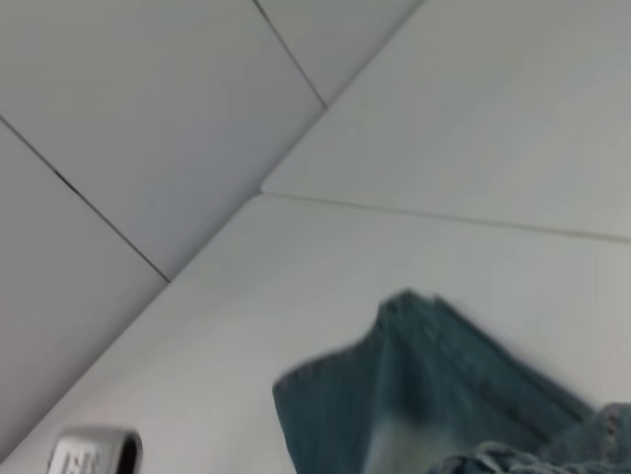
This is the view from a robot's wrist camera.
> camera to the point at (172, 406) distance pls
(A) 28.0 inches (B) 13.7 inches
A
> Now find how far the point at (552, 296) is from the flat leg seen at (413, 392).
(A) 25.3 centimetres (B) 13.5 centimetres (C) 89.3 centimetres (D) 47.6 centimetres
B
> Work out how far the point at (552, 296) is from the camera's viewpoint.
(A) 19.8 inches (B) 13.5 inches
A
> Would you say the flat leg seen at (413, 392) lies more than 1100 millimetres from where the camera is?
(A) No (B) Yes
A
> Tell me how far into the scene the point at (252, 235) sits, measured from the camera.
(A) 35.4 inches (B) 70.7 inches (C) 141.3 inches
A
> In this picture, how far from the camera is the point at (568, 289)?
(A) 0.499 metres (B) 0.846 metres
A
